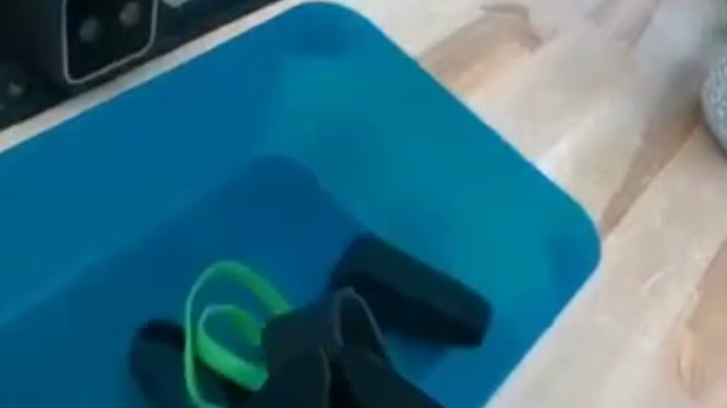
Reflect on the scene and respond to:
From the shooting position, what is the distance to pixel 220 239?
0.809 feet

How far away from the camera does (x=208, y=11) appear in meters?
0.314

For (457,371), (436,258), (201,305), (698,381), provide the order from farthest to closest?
(698,381), (436,258), (457,371), (201,305)

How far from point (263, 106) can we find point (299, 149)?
0.028 meters

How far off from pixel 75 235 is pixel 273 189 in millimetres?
84

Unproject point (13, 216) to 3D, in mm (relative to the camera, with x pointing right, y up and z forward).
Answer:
(-94, -3, 176)

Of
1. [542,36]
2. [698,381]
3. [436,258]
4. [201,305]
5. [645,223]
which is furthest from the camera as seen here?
[542,36]

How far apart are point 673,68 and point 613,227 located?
151 millimetres

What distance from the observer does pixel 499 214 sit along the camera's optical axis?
0.237 metres

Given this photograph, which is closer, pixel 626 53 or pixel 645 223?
pixel 645 223

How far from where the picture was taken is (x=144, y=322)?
0.217 meters

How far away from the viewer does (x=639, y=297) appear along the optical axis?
0.313 metres

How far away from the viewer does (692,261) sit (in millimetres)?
339

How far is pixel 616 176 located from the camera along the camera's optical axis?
356mm

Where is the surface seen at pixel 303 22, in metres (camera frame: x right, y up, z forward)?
(-0.021, 0.060, 0.236)

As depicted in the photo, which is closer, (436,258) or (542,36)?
(436,258)

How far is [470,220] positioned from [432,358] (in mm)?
51

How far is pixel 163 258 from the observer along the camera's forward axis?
0.233 meters

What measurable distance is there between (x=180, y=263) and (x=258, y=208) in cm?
4.0

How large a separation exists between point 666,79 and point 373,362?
1.254 feet

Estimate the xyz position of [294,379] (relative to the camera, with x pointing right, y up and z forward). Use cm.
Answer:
(-0.9, -2.3, 8.9)

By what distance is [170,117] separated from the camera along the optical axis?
0.686 feet

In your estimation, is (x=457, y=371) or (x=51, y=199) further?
(x=457, y=371)
